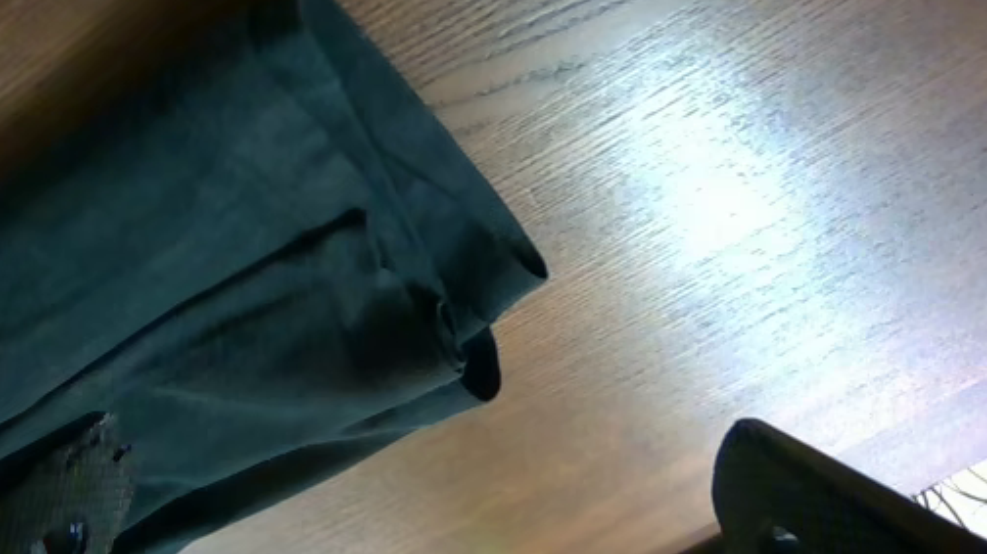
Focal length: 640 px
- How much space is there between your fingertips and the dark cloth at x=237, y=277? Roughly is fine.
- The fingertips are 11 cm from the dark cloth.
